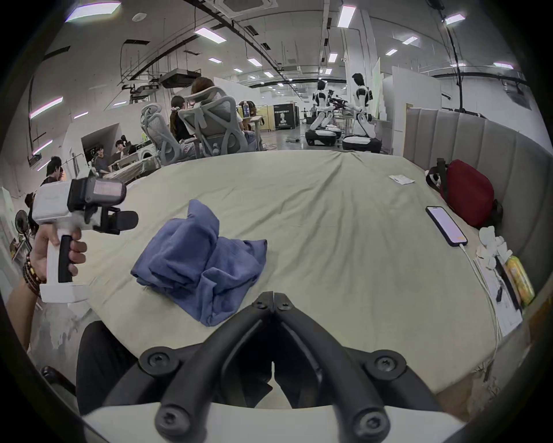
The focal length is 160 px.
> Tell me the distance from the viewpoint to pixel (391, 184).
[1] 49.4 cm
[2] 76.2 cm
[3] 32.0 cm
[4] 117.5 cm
[1] 49.4 cm
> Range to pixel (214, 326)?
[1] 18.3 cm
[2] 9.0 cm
[1] 18.3 cm
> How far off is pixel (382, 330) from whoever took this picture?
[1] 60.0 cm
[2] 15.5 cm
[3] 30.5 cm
[2] 15.5 cm
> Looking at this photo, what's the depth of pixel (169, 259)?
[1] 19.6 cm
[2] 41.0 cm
[1] 19.6 cm
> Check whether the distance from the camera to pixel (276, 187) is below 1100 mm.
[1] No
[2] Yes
[2] Yes
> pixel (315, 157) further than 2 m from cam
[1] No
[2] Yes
[1] No
